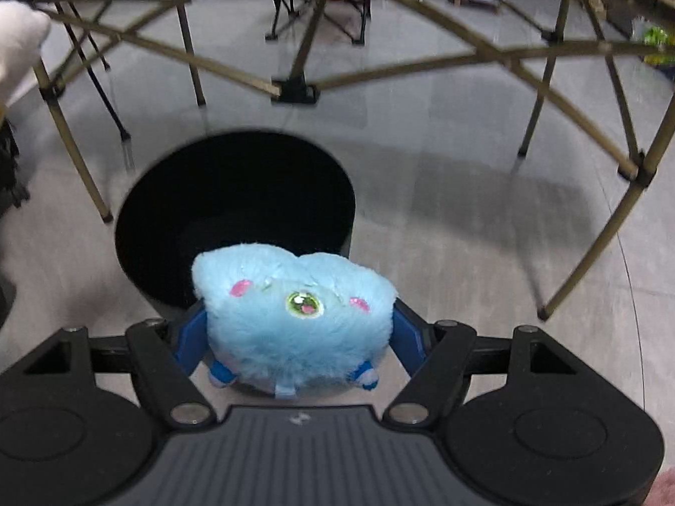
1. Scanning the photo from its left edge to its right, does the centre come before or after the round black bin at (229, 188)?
After.
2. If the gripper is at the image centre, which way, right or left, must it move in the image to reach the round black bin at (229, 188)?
Left.
